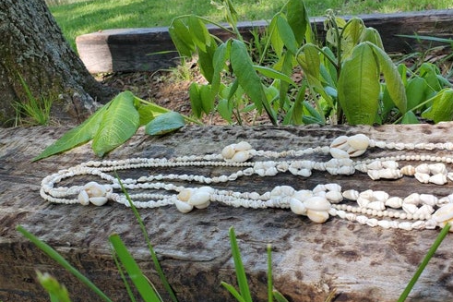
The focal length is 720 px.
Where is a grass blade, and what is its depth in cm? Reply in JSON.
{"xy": [156, 259], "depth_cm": 56.7}
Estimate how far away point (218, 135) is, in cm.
77.3
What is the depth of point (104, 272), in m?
0.633
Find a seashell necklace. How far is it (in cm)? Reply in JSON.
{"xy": [317, 197], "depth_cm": 60.7}
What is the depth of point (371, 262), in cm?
55.5
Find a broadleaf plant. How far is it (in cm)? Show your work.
Position in the image: (117, 126)
Edge pixels: (32, 159), (180, 114)
Size in the image = sqrt((180 - 32)**2 + (159 - 114)**2) = 155 px
Physical size ~ 17.0 cm
Depth = focal length * physical size / size in the image = 720 * 17.0 / 155 = 79.0 cm
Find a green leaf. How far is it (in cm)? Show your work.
Position in the image: (360, 86)
Edge pixels: (358, 124), (362, 43)
Size in the image = sqrt((362 - 358)**2 + (124 - 43)**2) = 81 px
Physical size ~ 7.9 cm
Depth = focal length * physical size / size in the image = 720 * 7.9 / 81 = 70.2 cm
